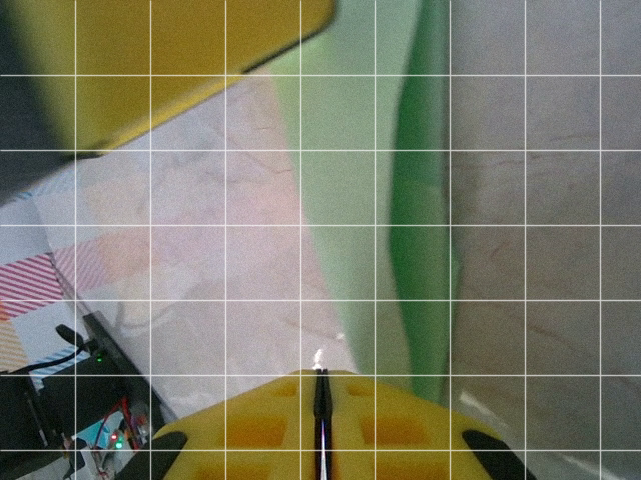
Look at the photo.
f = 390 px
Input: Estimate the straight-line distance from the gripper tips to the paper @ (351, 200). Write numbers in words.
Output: Four centimetres
